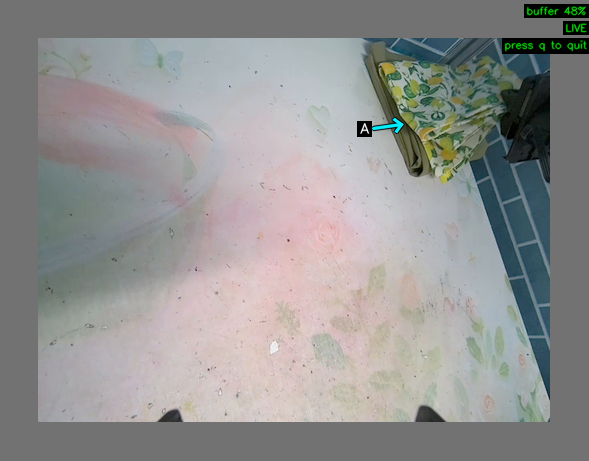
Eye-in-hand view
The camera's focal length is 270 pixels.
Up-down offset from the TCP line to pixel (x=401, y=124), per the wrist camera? Up by 6.3 cm.
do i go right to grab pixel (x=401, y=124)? Yes.
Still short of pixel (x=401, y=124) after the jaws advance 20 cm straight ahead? Yes.
